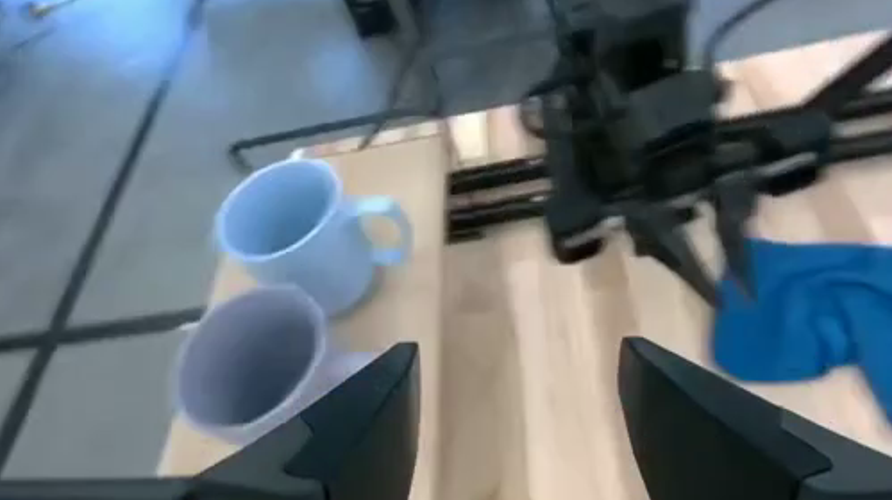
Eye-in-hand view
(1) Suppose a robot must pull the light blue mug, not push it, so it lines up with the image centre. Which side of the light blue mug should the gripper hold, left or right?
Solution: right
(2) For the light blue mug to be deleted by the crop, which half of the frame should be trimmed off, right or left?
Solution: left
